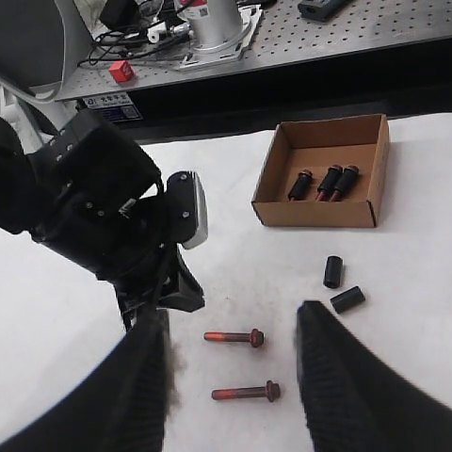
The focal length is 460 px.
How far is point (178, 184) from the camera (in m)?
0.406
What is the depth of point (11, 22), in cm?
127.5
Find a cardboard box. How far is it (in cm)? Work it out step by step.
Location: (312, 214)
Endpoints: (262, 170), (385, 171)
Size in pixels = √((385 - 262)² + (171 - 170)²) = 123 px
Physical size ≈ 15.6 cm
Distance = focal length × physical size / size in pixels = 460 × 15.6 / 123 = 58.3 cm
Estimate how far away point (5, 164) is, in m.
0.332
